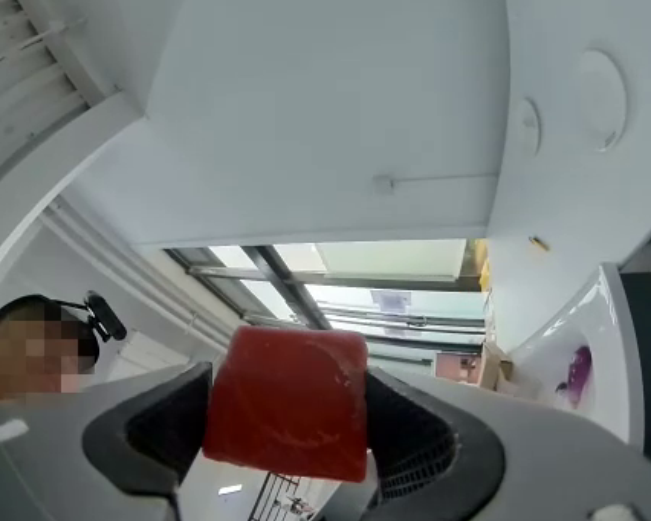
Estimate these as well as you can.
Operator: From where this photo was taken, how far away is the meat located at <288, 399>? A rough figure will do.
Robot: 8 centimetres
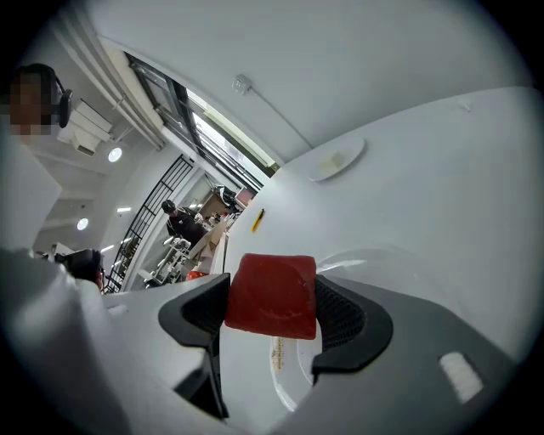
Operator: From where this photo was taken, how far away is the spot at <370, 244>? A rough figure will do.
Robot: 11 centimetres
